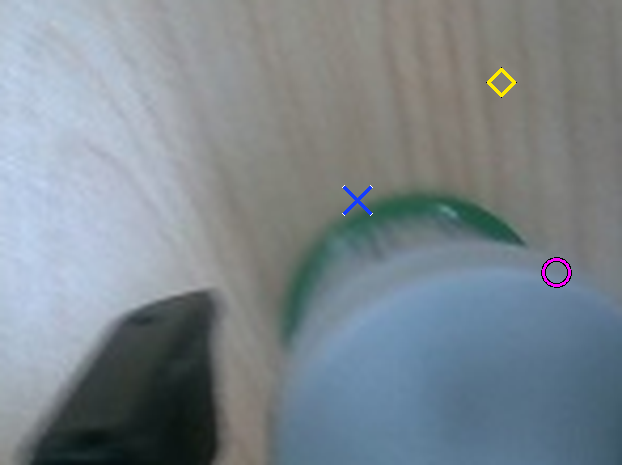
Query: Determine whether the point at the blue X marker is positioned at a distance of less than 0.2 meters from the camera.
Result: yes
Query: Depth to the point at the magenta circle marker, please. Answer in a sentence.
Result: From the lens, the point at the magenta circle marker is about 0.083 meters away.
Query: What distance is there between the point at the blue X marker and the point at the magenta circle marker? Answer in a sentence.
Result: Taking depth into account, the point at the blue X marker and the point at the magenta circle marker are 0.055 meters apart.
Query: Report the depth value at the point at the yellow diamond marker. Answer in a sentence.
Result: The range from the camera to the point at the yellow diamond marker is 0.132 meters.
